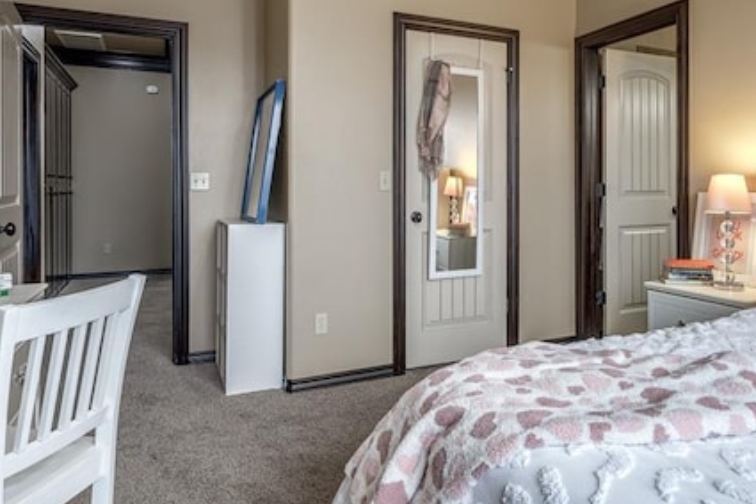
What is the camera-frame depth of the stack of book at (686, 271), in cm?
273.8
